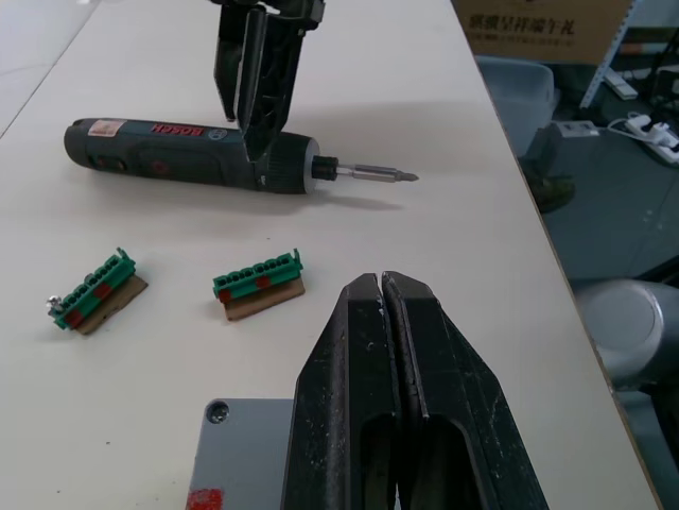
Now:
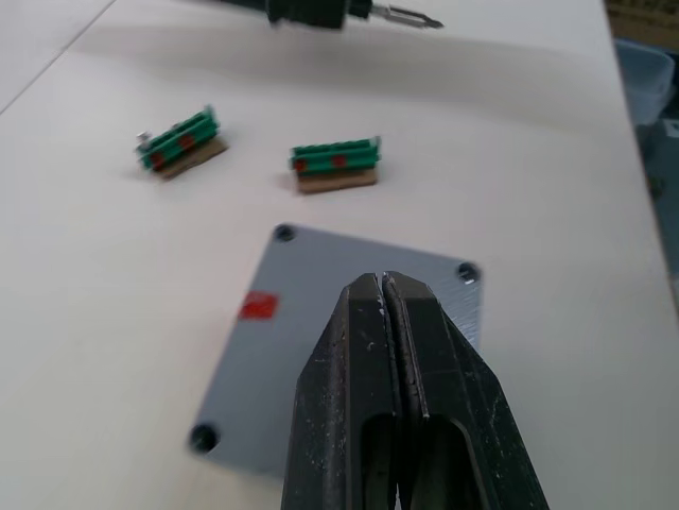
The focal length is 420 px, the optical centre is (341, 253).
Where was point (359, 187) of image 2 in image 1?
[288, 300]
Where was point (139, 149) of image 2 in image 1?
[52, 312]
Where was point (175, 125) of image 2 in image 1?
[88, 276]
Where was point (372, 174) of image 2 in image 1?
[299, 285]
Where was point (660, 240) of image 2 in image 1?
[574, 293]
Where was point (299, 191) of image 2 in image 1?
[229, 319]
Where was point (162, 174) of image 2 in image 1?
[81, 331]
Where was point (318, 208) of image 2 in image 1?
[252, 333]
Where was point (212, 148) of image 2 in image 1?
[132, 288]
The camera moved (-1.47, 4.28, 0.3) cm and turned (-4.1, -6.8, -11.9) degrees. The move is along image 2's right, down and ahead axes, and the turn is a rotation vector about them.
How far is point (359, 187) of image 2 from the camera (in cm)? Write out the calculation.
In image 1: (288, 300)
Lens distortion: small
Corrected for the turn = (288, 300) rotated by (4.1, 6.8, 11.9) degrees = (333, 263)
Parallax in y = 263 − 187 = 76 px
Pixels from centre = 263 − 253 = 10 px
Depth = (focal length × move down − pixels from centre × move ahead) ÷ parallax = (420 × 4.28 − 10 × 0.3) ÷ 76 = (1797.6 − 3) ÷ 76 = 1794.6 ÷ 76 = 23.6 cm
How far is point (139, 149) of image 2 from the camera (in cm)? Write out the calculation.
In image 1: (52, 312)
Lens distortion: small
Corrected for the turn = (52, 312) rotated by (4.1, 6.8, 11.9) degrees = (118, 227)
Parallax in y = 227 − 149 = 78 px
Pixels from centre = 227 − 253 = -26 px
Depth = (focal length × move down − pixels from centre × move ahead) ÷ parallax = (420 × 4.28 − (-26) × 0.3) ÷ 78 = (1797.6 − (-7.8)) ÷ 78 = 1805.4 ÷ 78 = 23.1 cm
